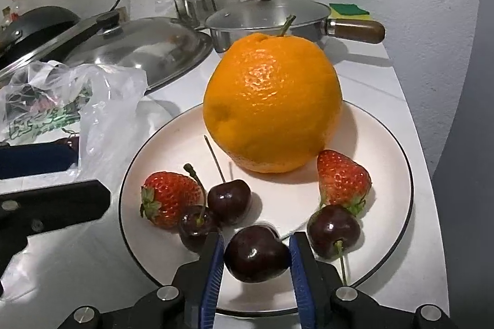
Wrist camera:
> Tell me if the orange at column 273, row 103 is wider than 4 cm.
Yep.
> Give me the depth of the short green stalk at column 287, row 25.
About 16.0 cm.
